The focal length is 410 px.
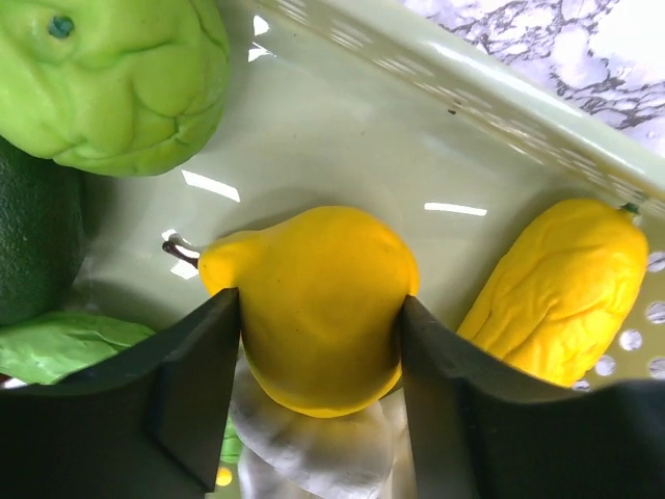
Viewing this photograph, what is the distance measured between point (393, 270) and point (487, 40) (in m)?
0.09

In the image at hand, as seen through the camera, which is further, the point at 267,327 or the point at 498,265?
the point at 498,265

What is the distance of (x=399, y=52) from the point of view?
0.09m

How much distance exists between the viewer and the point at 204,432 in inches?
3.72

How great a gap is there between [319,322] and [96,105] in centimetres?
7.8

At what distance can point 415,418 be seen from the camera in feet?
0.31

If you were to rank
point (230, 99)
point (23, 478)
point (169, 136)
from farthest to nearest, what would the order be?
point (230, 99)
point (169, 136)
point (23, 478)

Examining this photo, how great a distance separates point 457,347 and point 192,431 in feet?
0.20

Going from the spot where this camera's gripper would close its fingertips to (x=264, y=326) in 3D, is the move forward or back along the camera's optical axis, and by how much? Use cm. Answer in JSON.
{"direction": "back", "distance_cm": 2.4}

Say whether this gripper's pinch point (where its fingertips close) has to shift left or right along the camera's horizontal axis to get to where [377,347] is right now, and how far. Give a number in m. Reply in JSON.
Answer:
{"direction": "right", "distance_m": 0.019}

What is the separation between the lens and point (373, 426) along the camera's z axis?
15.3cm

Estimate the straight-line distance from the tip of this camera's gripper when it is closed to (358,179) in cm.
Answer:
5.4

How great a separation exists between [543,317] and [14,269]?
0.18 meters

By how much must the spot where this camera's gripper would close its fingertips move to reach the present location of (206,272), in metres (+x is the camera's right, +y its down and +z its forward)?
(-0.043, -0.012, 0.005)

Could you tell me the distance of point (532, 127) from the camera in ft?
0.29

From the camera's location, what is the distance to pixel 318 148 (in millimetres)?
159

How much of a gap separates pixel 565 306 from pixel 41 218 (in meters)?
0.18

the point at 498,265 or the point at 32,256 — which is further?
the point at 498,265

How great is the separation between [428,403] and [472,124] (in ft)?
0.37

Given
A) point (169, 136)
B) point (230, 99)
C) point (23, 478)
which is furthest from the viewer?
point (230, 99)

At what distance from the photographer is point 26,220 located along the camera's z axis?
12.5 cm

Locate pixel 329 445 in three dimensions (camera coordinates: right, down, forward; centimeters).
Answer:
(-0.2, 6.5, 13.9)

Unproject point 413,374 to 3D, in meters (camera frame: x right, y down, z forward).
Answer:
(0.018, 0.029, 0.096)

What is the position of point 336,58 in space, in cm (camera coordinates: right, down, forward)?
(0.0, -7.0, 14.4)

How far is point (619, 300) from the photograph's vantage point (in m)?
0.14

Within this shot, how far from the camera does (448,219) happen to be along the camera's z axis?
173 millimetres
